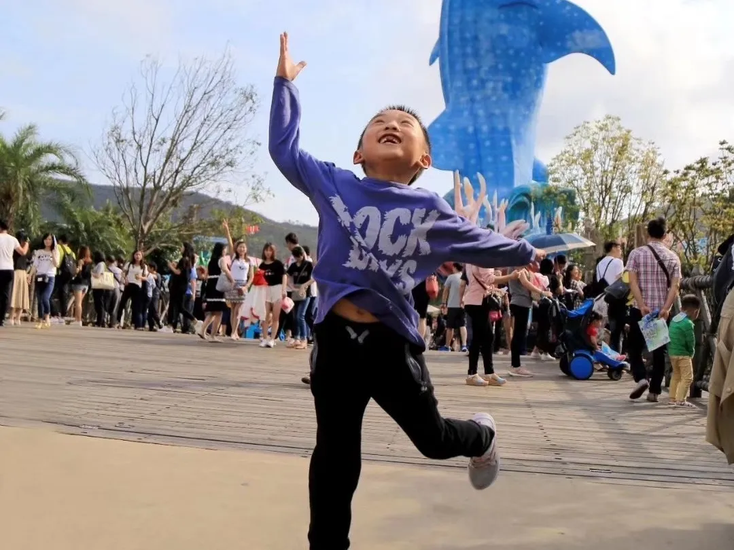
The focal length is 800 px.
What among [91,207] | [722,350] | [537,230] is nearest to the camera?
[722,350]

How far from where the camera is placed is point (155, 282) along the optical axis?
18.3 metres

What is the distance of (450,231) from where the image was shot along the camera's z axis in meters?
2.65

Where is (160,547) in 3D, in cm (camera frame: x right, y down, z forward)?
(-71, 93, 275)

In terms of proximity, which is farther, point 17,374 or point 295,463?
point 17,374

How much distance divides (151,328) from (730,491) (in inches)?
609

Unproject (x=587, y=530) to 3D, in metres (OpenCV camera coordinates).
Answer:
(0.86, 1.00, 3.15)

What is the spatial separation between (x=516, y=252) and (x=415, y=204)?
0.38m

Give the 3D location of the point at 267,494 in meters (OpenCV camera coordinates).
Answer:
(-0.43, 0.94, 3.44)

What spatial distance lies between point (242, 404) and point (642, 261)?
3717 mm

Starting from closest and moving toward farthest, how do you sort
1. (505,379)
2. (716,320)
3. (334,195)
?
(334,195) < (716,320) < (505,379)

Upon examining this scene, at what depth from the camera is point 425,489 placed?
12.0ft

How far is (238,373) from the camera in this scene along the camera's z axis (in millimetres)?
8352

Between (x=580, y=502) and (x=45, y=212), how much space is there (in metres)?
29.8

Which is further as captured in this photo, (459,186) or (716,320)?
(716,320)

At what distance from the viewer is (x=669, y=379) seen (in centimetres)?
877

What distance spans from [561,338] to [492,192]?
29802mm

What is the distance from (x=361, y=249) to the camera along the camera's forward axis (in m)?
2.57

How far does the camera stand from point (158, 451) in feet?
13.6

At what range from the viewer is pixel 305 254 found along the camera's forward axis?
39.3 ft

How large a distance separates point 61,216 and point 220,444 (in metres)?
26.7

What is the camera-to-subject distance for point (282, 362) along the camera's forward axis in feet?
32.4

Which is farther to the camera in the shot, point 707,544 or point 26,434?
point 26,434
